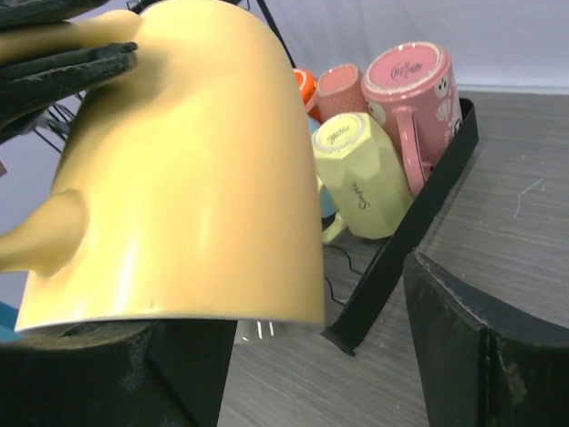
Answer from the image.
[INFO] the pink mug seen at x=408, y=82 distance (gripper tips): 254 mm
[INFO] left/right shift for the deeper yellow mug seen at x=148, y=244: left by 35 mm
